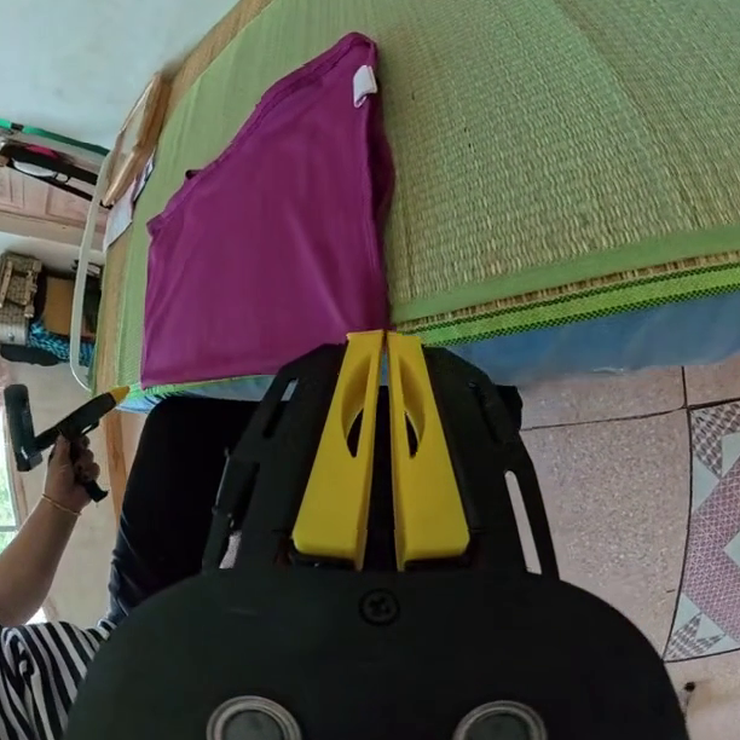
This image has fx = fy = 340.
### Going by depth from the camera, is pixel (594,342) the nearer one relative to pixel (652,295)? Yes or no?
No.

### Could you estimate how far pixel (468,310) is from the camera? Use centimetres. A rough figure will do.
Approx. 22 centimetres.

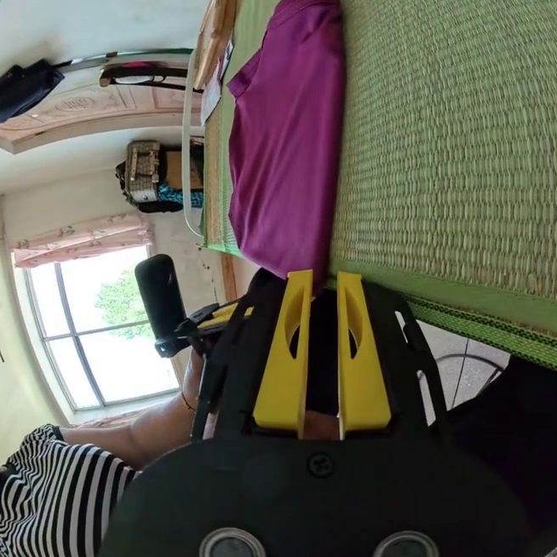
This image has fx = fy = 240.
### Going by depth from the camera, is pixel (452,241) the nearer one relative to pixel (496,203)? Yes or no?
No.

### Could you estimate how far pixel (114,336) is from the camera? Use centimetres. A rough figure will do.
Approx. 334 centimetres.

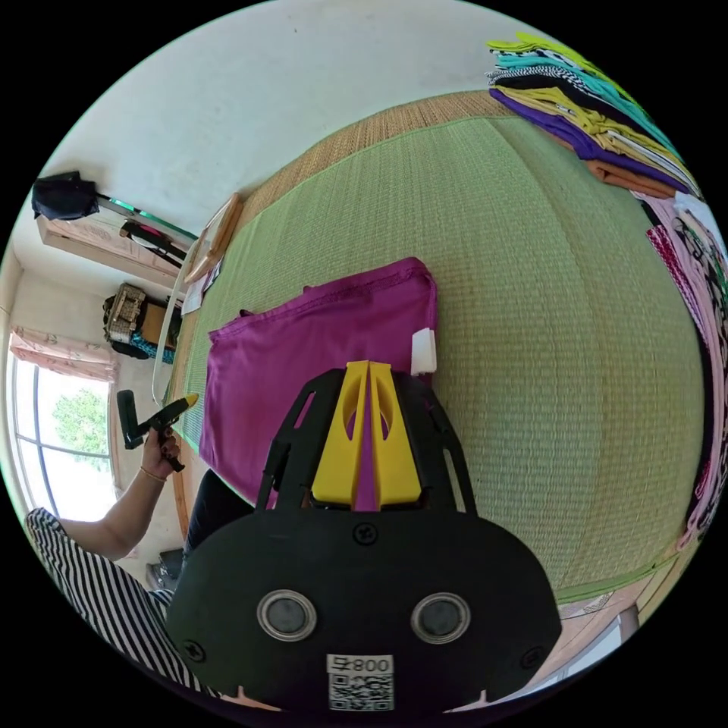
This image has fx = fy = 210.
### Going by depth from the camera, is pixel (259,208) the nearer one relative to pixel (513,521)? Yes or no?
No.

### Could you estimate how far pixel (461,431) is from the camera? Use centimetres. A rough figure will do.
Approx. 20 centimetres.

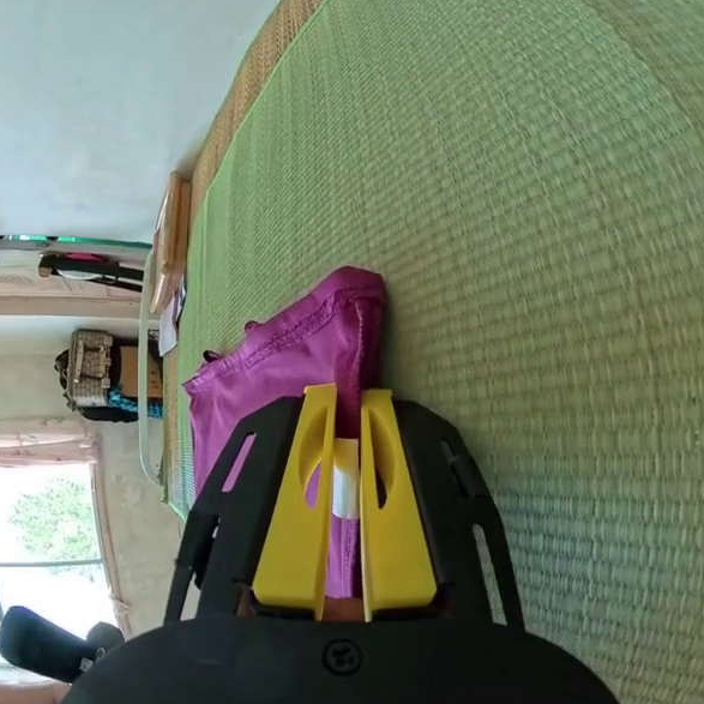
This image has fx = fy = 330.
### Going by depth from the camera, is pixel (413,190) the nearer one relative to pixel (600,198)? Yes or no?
No.

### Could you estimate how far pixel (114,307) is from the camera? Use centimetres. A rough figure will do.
Approx. 215 centimetres.

